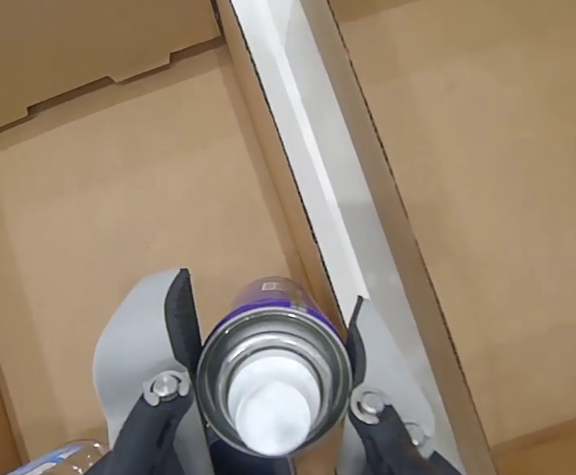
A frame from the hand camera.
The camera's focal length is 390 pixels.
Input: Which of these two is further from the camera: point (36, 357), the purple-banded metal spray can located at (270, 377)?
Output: Point (36, 357)
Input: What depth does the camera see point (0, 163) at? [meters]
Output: Around 0.255 meters
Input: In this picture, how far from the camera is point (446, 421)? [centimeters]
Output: Around 20.7 centimeters
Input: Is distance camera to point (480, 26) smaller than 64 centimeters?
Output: Yes
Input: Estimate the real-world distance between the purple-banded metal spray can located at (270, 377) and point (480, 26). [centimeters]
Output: Around 26.3 centimeters
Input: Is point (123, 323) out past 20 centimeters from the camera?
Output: No
